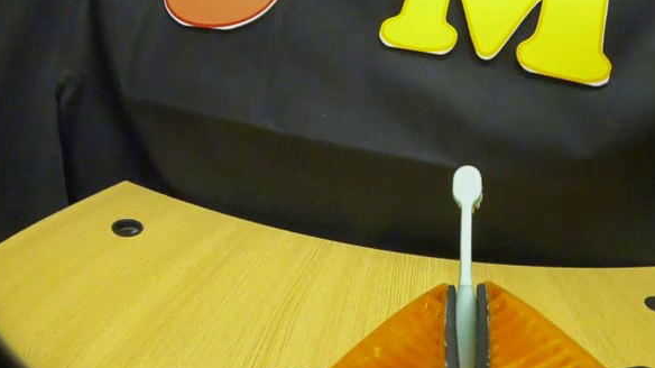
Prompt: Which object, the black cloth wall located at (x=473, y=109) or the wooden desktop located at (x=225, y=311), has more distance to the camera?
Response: the black cloth wall

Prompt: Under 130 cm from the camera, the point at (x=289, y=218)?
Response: yes

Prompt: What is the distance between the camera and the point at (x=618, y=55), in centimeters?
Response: 35.5 cm

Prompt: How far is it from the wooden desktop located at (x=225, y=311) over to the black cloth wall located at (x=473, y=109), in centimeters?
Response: 42.9 cm

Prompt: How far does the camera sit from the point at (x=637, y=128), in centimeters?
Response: 37.3 cm

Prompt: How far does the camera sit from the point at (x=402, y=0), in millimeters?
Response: 440 mm

